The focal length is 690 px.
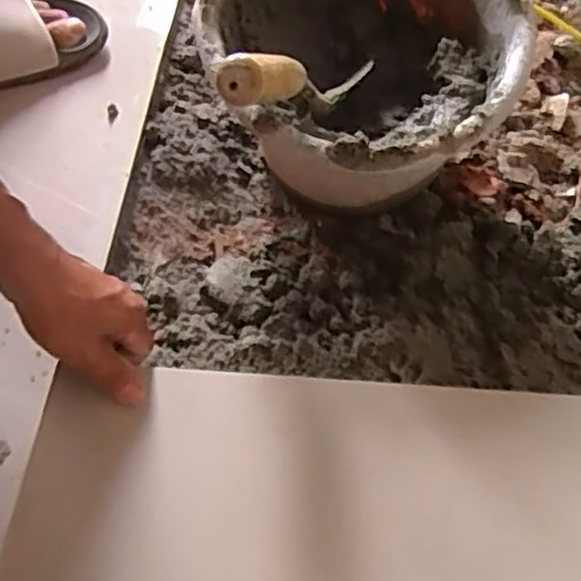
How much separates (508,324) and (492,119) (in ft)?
0.602

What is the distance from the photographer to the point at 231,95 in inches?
16.75

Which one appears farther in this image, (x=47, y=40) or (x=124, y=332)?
(x=47, y=40)

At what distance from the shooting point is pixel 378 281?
60.7 cm

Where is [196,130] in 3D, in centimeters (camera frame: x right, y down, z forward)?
(-9.4, -16.6, 69.6)

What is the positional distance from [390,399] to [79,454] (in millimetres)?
219

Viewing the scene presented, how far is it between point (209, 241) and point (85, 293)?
0.649 ft

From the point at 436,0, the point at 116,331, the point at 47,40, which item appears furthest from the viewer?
the point at 47,40

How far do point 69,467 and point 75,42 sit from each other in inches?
16.96

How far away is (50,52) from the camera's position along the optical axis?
69.2 centimetres

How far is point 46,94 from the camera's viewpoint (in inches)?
27.44

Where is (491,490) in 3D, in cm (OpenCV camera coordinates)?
(14.6, 13.9, 51.4)

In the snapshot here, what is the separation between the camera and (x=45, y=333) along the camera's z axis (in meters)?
0.476

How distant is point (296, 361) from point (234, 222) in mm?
178

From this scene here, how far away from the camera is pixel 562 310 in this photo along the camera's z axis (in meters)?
0.594

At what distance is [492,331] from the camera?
0.583 m

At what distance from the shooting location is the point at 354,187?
0.591m

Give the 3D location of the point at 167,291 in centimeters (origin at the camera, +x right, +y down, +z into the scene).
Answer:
(-10.3, -0.4, 61.1)

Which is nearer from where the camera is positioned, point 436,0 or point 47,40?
point 436,0

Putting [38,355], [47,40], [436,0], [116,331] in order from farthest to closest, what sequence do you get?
[47,40], [436,0], [38,355], [116,331]

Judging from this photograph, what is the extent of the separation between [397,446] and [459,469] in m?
0.048

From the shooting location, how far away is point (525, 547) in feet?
1.677

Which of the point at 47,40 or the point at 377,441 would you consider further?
the point at 47,40
